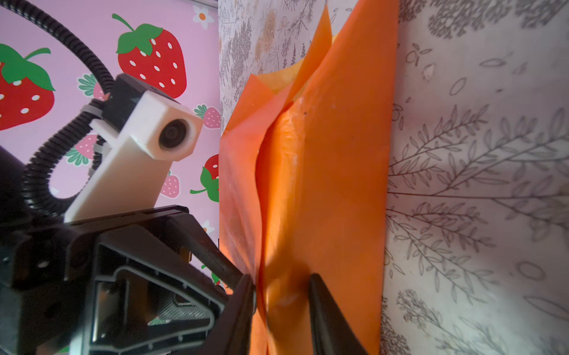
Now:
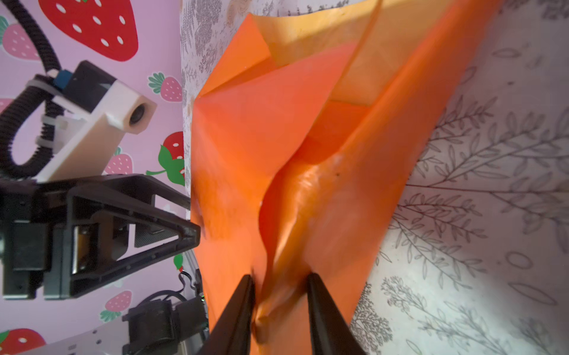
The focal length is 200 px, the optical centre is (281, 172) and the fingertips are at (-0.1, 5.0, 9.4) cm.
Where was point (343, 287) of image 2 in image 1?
[352, 295]
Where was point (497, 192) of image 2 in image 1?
[499, 198]
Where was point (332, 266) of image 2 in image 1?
[334, 271]
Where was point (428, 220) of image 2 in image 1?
[436, 230]
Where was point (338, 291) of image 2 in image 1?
[347, 300]
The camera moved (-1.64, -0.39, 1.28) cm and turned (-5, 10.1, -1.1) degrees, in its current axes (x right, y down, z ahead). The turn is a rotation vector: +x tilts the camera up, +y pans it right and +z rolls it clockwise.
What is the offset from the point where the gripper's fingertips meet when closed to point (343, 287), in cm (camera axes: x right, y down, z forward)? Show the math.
Match in image 1: (352, 295)
Lens distortion: small
Without the rotation = (352, 295) rotated by (5, -10.1, 1.1) degrees = (310, 268)
Disparity in x = 310 − 343 = -33 px
Pixels from centre = 310 − 281 = 29 px
Depth = (focal length × move right − pixels from centre × move ahead) / disparity = (200 × (-1.64) − 29 × 1.28) / (-33) = (-328 − 37.12) / (-33) = -365.12 / (-33) = 11.1 cm
Right of the camera ≈ 3.5 cm
Down from the camera ≈ 6.0 cm
Offset = (right, down, depth) − fingertips = (3.5, 6.0, 11.1) − (-0.1, 5.0, 9.4) = (3.6, 1.0, 1.7) cm
Between the fingers? maybe
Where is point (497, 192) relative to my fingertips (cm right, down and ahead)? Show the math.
Match in image 1: (499, 198)
Lens distortion: small
Without the rotation = (499, 198) rotated by (5, -10.1, 1.1) degrees = (432, 181)
Disparity in x = 432 − 497 = -65 px
Pixels from centre = 432 − 281 = 151 px
Depth = (focal length × move right − pixels from centre × move ahead) / disparity = (200 × (-1.64) − 151 × 1.28) / (-65) = (-328 − 193.28) / (-65) = -521.28 / (-65) = 8.0 cm
Right of the camera = (x − centre x) × depth / focal length = (497 − 281) × 8.0 / 200 = 8.6 cm
Down from the camera = (y − centre y) × depth / focal length = (192 − 172) × 8.0 / 200 = 0.8 cm
Offset = (right, down, depth) − fingertips = (8.6, 0.8, 8.0) − (-0.1, 5.0, 9.4) = (8.7, -4.2, -1.4) cm
Between the fingers? no
